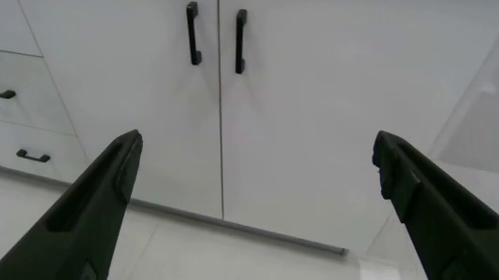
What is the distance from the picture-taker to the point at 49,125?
2.521 feet

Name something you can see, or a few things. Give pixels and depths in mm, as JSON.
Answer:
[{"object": "cupboard doors", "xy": [214, 91], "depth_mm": 572}]

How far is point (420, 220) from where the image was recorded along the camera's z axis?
0.095 m

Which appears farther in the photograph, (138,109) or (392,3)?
(138,109)

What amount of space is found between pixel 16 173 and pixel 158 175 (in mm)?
670

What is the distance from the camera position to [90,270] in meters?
0.078

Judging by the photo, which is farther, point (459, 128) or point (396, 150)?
point (459, 128)

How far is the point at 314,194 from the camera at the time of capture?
683 millimetres

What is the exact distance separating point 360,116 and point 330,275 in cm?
51.9

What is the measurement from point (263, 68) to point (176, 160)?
0.339m

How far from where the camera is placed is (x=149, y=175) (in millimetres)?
799

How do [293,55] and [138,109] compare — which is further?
[138,109]

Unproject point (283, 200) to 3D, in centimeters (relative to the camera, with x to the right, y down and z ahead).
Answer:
(7.8, 14.3, 72.2)

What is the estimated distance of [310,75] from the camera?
19.77 inches

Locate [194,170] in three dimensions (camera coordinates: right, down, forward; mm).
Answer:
(-137, 74, 735)

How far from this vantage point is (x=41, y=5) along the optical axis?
1.780 ft

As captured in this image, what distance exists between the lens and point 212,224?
3.092ft

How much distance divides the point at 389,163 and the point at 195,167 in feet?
2.114
